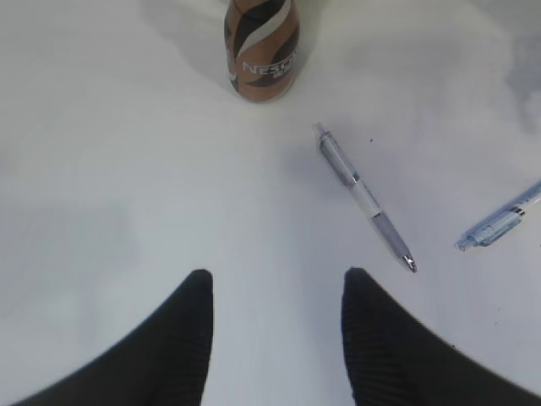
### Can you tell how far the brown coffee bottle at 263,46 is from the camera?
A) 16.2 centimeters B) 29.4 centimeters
B)

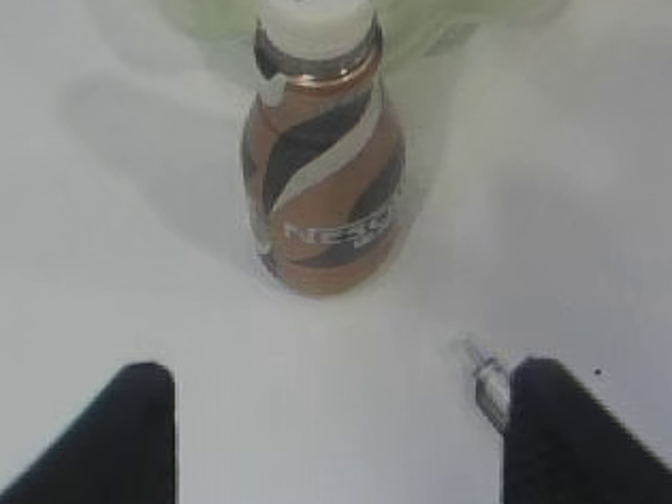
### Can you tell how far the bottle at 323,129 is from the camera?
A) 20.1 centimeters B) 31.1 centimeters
B)

